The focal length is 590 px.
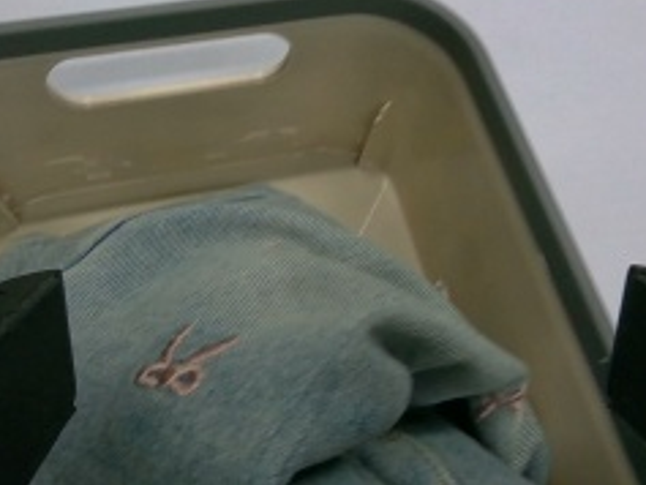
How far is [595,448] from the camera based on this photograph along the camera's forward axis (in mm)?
160

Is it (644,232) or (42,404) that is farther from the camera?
(644,232)

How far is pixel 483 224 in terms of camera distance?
197 mm

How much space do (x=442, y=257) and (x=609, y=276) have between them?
91 mm

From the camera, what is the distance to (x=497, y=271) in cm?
19.4

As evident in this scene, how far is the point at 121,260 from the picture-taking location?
0.530 ft

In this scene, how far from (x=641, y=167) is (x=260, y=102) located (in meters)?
0.197

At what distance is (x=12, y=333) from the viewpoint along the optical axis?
0.228 feet

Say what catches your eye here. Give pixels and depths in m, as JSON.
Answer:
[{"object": "beige basket", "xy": [167, 25], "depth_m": 0.187}]

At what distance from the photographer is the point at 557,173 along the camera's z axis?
0.959ft

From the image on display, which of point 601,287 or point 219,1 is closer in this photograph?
point 219,1

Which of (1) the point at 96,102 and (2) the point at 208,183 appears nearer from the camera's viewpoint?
(1) the point at 96,102

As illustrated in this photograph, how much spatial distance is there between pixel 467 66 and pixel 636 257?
144 mm

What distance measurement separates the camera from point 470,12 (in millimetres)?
330

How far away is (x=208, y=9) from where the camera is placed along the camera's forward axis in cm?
18.7

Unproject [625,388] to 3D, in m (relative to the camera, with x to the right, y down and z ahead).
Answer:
(0.046, 0.022, 0.092)

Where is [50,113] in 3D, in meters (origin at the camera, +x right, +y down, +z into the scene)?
(-0.093, -0.044, 0.198)

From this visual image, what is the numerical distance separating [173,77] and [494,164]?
0.572 feet
